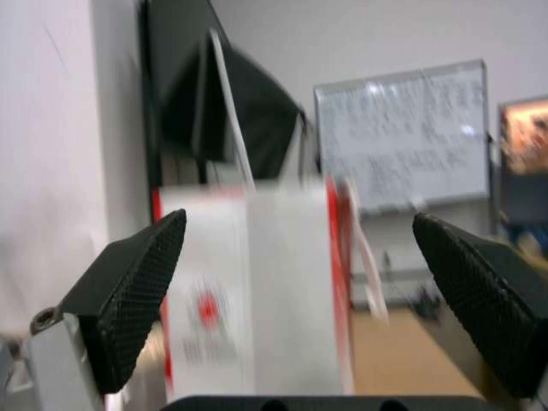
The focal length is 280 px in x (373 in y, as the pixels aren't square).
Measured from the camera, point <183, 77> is 0.94 m away.
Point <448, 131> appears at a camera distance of 2.40 m.
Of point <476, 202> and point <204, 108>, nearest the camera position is point <204, 108>.
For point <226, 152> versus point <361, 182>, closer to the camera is point <226, 152>.
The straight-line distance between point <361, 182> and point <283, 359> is 2.34 m.
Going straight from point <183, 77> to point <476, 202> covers 2.87 m.
